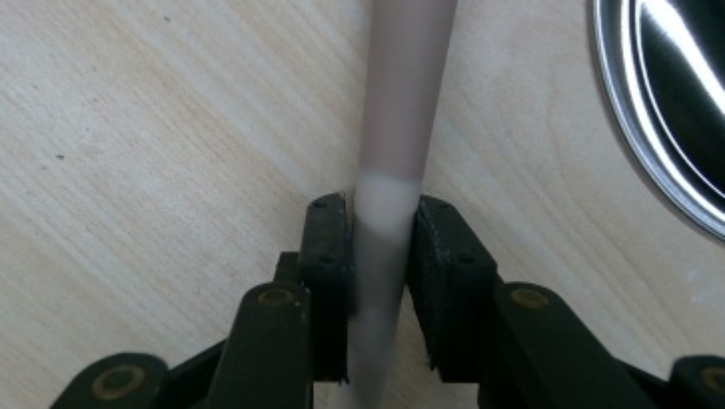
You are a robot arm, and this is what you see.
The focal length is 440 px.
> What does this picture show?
A black two-fingered gripper is closed around a pale, translucent-looking rod above a light wood surface, with part of a shiny round metal object at the upper right.
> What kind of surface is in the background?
Light wood-grain surface
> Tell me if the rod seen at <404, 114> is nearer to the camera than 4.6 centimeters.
no
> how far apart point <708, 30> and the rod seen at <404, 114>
8.9 centimeters
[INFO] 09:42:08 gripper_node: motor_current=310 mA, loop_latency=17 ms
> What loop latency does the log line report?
17 ms
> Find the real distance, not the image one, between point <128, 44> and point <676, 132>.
13.7 centimeters
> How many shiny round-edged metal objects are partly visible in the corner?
One
